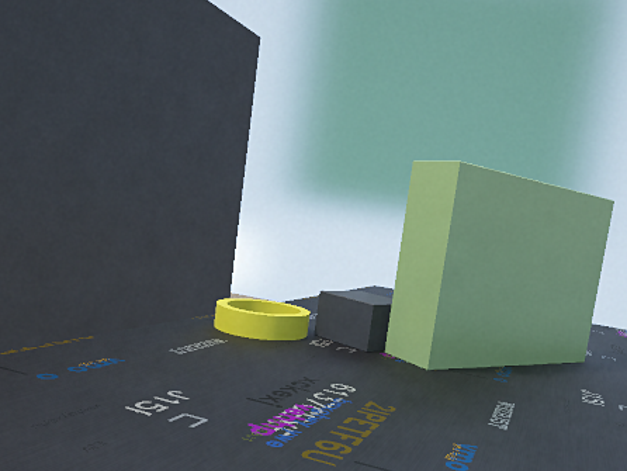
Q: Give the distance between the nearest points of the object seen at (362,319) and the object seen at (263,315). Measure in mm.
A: 7 mm
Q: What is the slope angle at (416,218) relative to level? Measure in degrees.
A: 90 degrees
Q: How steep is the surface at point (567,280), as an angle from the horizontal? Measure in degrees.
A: 90 degrees
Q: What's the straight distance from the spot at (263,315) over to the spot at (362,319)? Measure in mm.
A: 96 mm
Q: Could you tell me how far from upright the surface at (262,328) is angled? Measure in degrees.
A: 0 degrees
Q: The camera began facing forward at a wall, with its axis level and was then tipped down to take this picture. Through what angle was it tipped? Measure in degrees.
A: 2 degrees
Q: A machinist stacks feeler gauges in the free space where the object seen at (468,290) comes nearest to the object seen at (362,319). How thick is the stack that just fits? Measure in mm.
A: 7 mm
